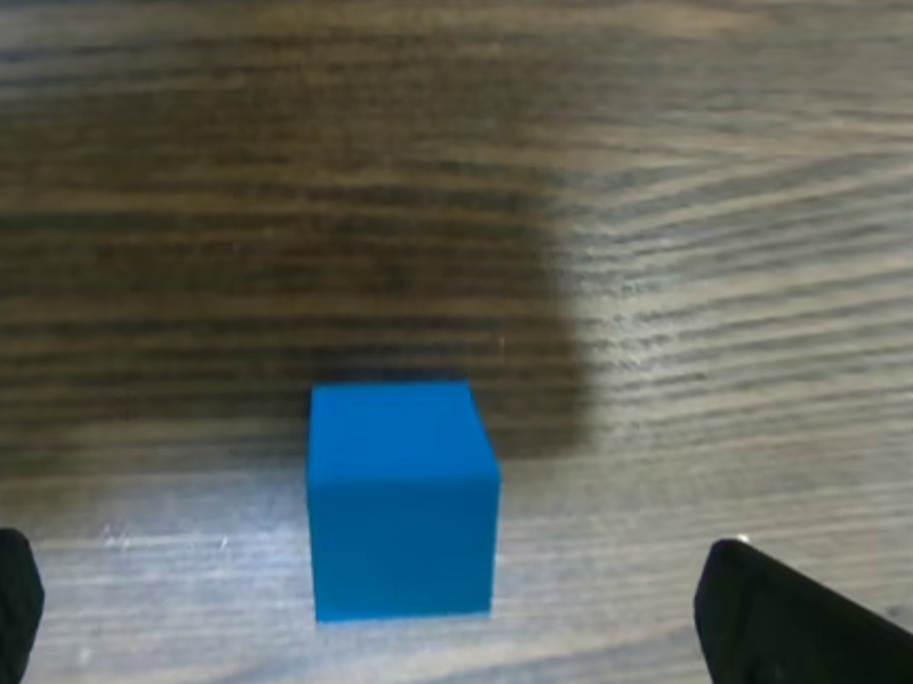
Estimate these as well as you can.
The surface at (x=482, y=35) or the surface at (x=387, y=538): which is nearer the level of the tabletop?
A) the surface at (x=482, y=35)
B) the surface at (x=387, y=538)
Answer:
A
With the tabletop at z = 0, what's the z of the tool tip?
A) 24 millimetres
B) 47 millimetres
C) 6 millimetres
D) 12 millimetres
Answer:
A
